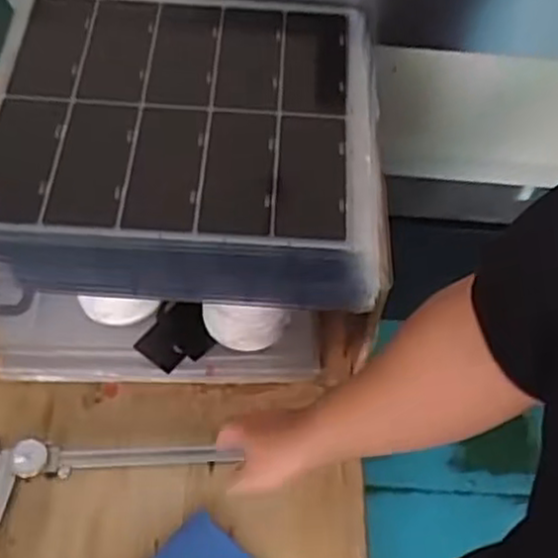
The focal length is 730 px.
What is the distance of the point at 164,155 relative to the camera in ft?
2.29

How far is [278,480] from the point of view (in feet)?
1.98

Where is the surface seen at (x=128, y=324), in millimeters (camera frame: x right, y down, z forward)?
(-168, 50, 812)

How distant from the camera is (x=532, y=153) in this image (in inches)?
34.20

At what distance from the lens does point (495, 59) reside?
2.454ft

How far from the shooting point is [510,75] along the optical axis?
2.514ft

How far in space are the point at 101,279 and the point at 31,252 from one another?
6.1 cm

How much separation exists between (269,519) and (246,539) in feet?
0.10

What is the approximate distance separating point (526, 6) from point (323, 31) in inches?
7.65

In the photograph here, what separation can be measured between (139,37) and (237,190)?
18.2 centimetres

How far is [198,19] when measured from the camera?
28.15 inches

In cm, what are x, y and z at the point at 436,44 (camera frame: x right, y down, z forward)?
(16.1, -24.0, 74.5)

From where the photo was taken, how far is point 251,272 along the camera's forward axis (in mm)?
599

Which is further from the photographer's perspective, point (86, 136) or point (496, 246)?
point (496, 246)

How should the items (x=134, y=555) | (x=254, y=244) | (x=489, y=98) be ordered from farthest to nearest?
(x=489, y=98) > (x=134, y=555) > (x=254, y=244)

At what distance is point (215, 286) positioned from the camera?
62.1 centimetres

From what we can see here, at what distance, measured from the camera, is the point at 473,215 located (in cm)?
112.3

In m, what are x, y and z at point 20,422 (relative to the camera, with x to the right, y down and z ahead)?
(-0.283, 0.158, 0.795)

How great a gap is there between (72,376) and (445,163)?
502 mm

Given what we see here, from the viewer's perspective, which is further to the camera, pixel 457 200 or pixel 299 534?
pixel 457 200

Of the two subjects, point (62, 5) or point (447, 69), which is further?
point (447, 69)

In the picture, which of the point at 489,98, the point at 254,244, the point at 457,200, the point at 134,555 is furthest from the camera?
the point at 457,200

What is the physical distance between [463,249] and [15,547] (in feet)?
2.56
